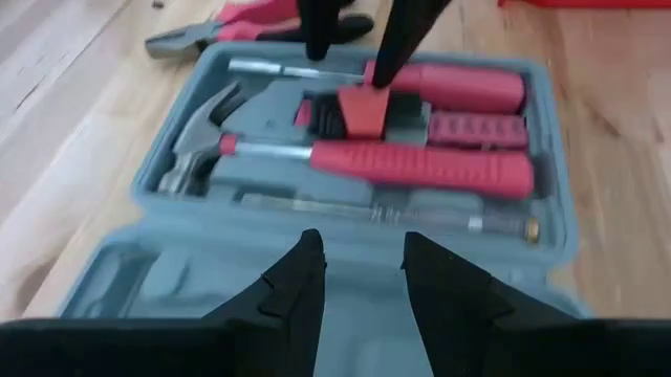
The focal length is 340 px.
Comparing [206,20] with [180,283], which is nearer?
[180,283]

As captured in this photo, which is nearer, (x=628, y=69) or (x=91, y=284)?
(x=91, y=284)

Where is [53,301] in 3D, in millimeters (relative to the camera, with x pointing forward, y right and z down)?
(164, -139, 53)

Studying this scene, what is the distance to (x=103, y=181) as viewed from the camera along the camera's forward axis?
7.87 inches

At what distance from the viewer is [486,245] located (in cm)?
14.0

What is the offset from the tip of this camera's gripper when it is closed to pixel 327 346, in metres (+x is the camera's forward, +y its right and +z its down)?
(0.030, -0.014, 0.044)

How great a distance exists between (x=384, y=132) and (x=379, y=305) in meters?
0.088

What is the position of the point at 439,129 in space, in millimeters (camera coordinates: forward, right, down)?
(183, 55, -34)

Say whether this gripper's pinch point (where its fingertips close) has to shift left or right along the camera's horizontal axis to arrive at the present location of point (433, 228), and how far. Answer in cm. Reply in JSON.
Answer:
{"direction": "right", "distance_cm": 3.2}

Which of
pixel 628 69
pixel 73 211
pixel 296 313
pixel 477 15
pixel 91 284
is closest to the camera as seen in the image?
pixel 296 313

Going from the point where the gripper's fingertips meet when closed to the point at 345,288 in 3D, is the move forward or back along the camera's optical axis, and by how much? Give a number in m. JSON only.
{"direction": "forward", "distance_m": 0.041}

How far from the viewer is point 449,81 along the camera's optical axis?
0.188 metres

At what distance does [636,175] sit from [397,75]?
0.139 metres

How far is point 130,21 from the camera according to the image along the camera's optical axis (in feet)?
0.936

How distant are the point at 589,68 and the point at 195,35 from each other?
0.272 metres

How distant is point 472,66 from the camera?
0.198m

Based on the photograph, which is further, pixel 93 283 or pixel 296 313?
pixel 93 283

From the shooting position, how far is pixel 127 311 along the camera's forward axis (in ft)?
0.520

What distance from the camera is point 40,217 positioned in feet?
0.624

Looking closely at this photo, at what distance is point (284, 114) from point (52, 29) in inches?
9.91

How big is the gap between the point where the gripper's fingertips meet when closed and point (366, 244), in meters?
0.042

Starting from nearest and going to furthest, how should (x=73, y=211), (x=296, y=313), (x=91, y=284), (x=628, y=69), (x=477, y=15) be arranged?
(x=296, y=313)
(x=91, y=284)
(x=73, y=211)
(x=628, y=69)
(x=477, y=15)

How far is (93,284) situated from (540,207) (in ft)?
0.696

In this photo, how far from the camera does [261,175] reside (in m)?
0.172

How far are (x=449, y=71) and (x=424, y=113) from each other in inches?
1.14

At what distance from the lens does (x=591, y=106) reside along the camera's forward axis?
20.7 cm

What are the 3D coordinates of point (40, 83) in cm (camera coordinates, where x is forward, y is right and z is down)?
(25.1, -22.2, -8.1)
